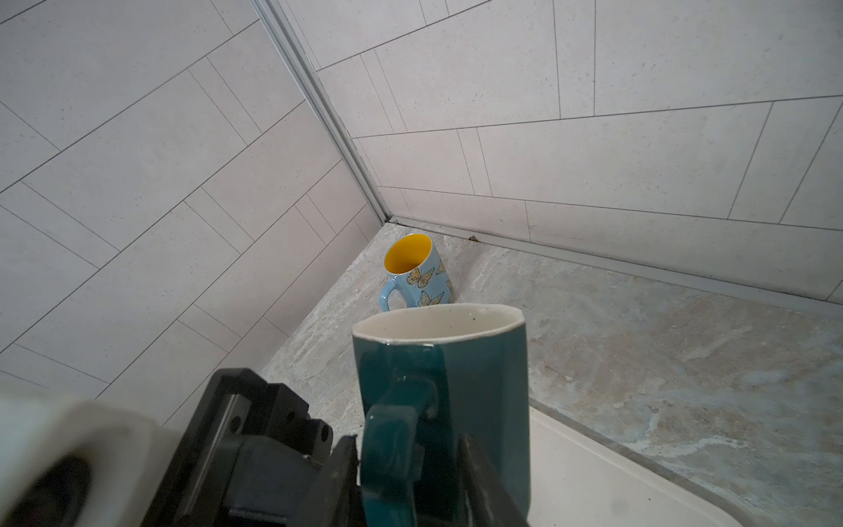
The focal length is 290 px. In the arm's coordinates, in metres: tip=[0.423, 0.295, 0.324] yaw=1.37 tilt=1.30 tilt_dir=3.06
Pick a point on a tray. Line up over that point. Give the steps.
Tray: at (593, 479)
Going straight down, the gripper lands: below the picture
Error right in the picture: about 0.080 m
Error up in the picture: about 0.054 m
Picture right, in the arm's axes = (cos(yaw), sin(yaw)) = (cos(1.37), sin(1.37)) = (0.199, 0.980)
Picture up, in the arm's axes = (-sin(yaw), cos(yaw)) = (-0.980, 0.199)
Move = error right * picture right + error up * picture up = 0.080 * (0.199, 0.980) + 0.054 * (-0.980, 0.199) = (-0.037, 0.089) m
New position = tip + move = (0.423, 0.295) + (-0.037, 0.089) = (0.386, 0.384) m
Length of the move = sqrt((-0.037)^2 + 0.089^2) = 0.096 m
Lined up before moving (within 0.02 m)? 0.096 >= 0.02, so no
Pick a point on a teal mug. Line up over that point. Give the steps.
Teal mug: at (479, 388)
Going straight down, the gripper lands: below the picture
Error right in the picture: about 0.026 m
Error up in the picture: about 0.020 m
Picture right, in the arm's axes = (cos(yaw), sin(yaw)) = (cos(1.37), sin(1.37)) = (0.199, 0.980)
Picture up, in the arm's axes = (-sin(yaw), cos(yaw)) = (-0.980, 0.199)
Move = error right * picture right + error up * picture up = 0.026 * (0.199, 0.980) + 0.020 * (-0.980, 0.199) = (-0.014, 0.029) m
New position = tip + move = (0.423, 0.295) + (-0.014, 0.029) = (0.409, 0.324) m
Length of the move = sqrt((-0.014)^2 + 0.029^2) = 0.032 m
Lined up before moving (within 0.02 m)? 0.032 >= 0.02, so no
